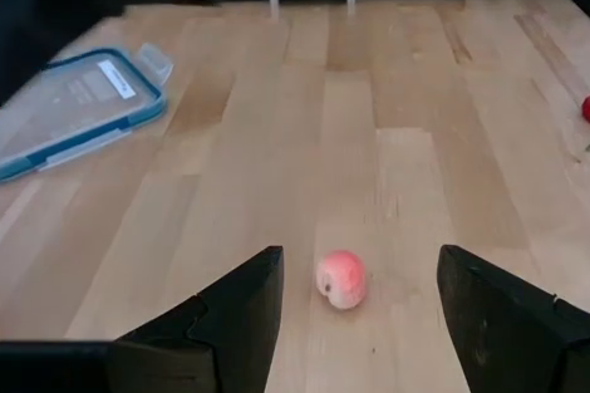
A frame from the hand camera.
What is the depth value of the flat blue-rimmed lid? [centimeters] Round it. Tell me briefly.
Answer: 38 cm, roughly.
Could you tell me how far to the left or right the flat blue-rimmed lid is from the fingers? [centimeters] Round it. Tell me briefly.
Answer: It's 27 cm to the left.
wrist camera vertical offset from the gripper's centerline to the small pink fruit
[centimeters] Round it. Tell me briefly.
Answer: That's 6 cm down, gripper frame.
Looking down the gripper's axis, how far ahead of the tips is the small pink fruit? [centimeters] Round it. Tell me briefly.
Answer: 10 cm.
